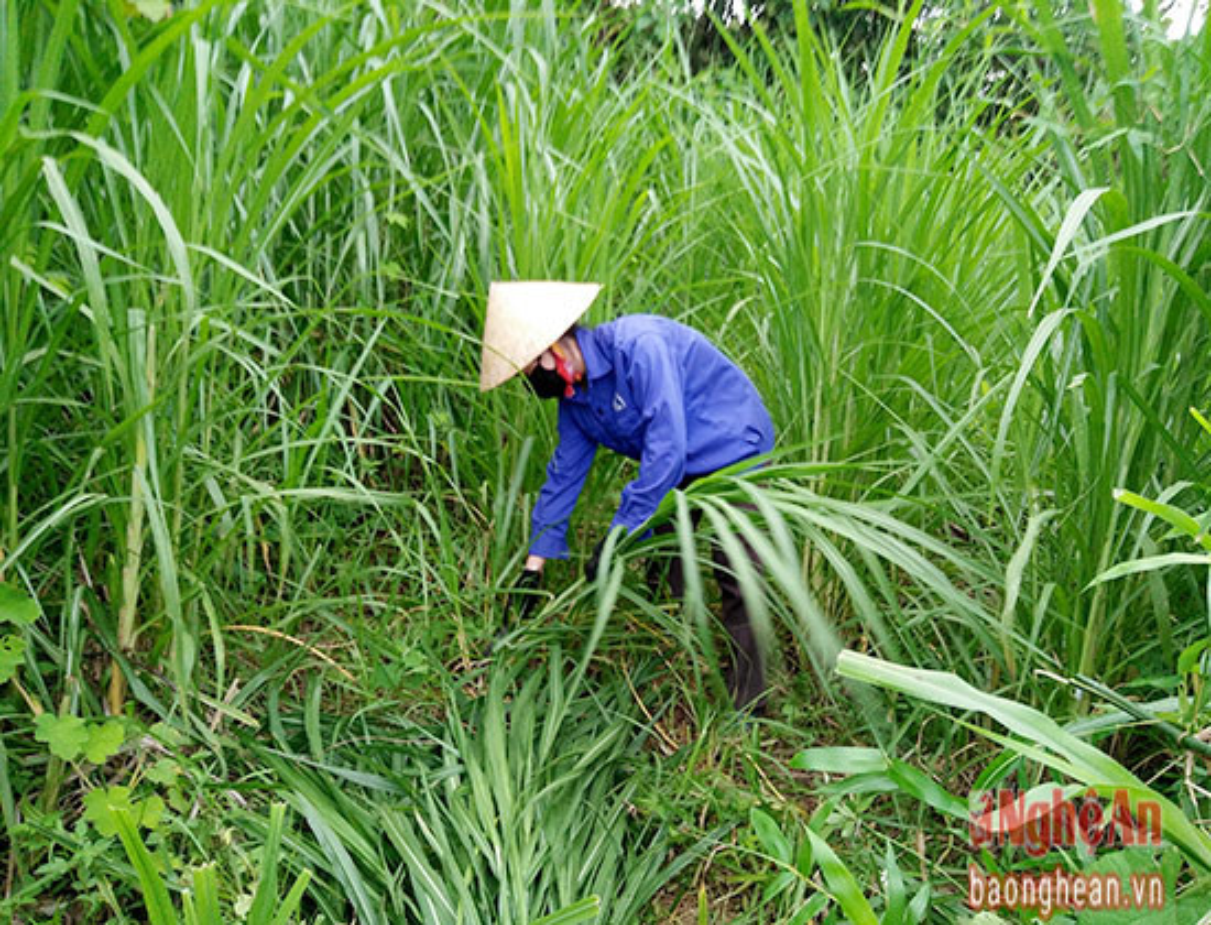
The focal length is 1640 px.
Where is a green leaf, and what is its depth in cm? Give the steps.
Pixel: (839, 760)
Opposite edges: (791, 760), (886, 760)
Apparent size = 886 - 791 = 95 px
Real size ≈ 18.0 cm
Distance = focal length · real size / apparent size = 1640 · 18.0 / 95 = 310.7 cm
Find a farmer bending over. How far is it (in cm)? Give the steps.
Pixel: (630, 419)
Opposite edges: (538, 283), (762, 688)
Apparent size = √((762 - 538)² + (688 - 283)²) = 463 px
Real size ≈ 125.5 cm
Distance = focal length · real size / apparent size = 1640 · 125.5 / 463 = 444.5 cm
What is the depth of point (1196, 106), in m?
3.401
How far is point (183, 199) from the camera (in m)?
3.482
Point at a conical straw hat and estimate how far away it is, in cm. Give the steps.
Pixel: (527, 322)
Opposite edges: (481, 364), (595, 283)
Apparent size = √((595 - 481)² + (364 - 283)²) = 140 px
Real size ≈ 36.6 cm
Distance = focal length · real size / apparent size = 1640 · 36.6 / 140 = 428.7 cm
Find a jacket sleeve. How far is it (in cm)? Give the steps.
Pixel: (655, 430)
Opposite edges: (639, 525), (661, 340)
Apparent size = √((661 - 639)² + (525 - 340)²) = 186 px
Real size ≈ 49.4 cm
Distance = focal length · real size / apparent size = 1640 · 49.4 / 186 = 435.6 cm
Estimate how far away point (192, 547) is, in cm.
375.0
